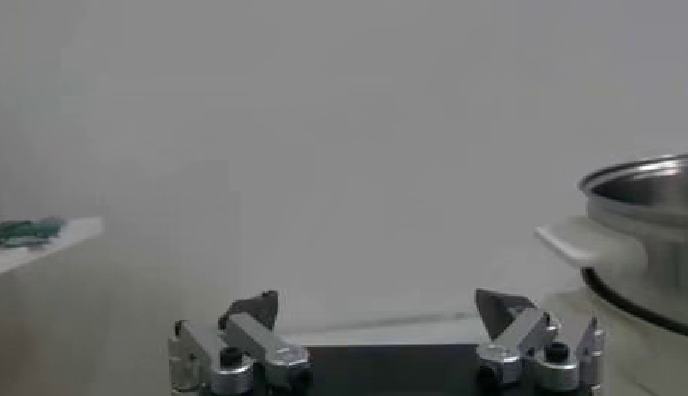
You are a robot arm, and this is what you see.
depth check: the spot at pixel (69, 226) beyond the spot at pixel (311, 254)? Format: JSON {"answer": false}
How much distance separates the camera from the spot at pixel (295, 88) (cm)? A rough figure will do. Format: JSON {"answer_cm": 65}
I want the one farther from the camera, the spot at pixel (105, 278) or the spot at pixel (663, 353). Format: JSON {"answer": "spot at pixel (105, 278)"}
What depth would a depth sensor at the camera report for the spot at pixel (62, 117) (cm)? A rough figure will do. Format: JSON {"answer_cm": 69}
What's the range from the camera to the spot at pixel (94, 141) (cm)? A rough figure will do. Format: JSON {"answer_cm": 69}
